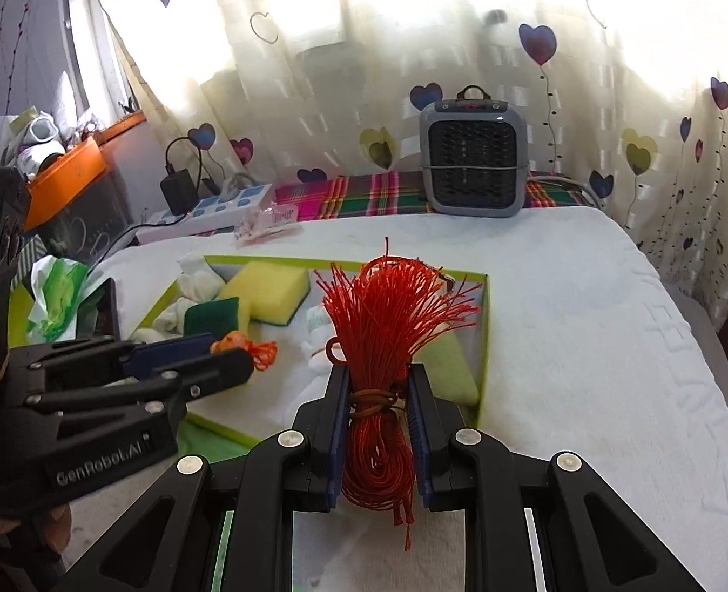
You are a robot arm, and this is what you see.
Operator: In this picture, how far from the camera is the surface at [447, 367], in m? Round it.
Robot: Roughly 0.16 m.
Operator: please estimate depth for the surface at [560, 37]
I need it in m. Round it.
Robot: Roughly 0.28 m.
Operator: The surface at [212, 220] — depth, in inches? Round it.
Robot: Roughly 18 in.
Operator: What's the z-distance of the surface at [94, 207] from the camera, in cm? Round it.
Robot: Roughly 48 cm.
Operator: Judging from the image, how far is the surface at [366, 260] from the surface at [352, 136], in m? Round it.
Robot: Roughly 0.24 m.
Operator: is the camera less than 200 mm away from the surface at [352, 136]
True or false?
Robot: False.
